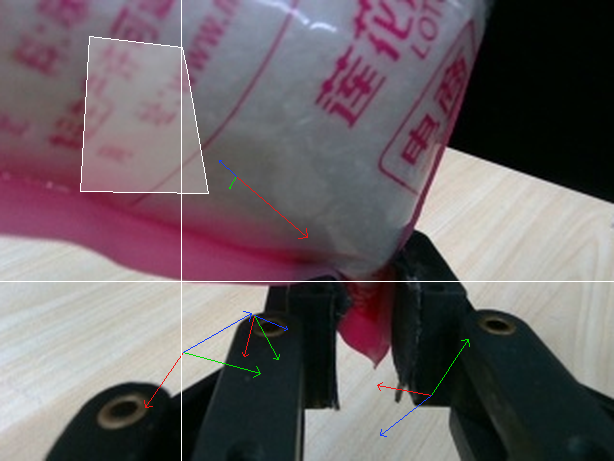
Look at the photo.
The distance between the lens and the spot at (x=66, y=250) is 0.209 m.
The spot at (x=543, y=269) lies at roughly 0.220 m from the camera.
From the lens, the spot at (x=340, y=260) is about 0.079 m away.
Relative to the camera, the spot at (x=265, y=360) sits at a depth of 0.063 m.
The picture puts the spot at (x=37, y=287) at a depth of 0.188 m.
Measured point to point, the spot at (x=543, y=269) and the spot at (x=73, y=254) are 0.243 m apart.
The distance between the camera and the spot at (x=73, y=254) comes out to 0.207 m.
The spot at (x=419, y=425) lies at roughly 0.145 m from the camera.
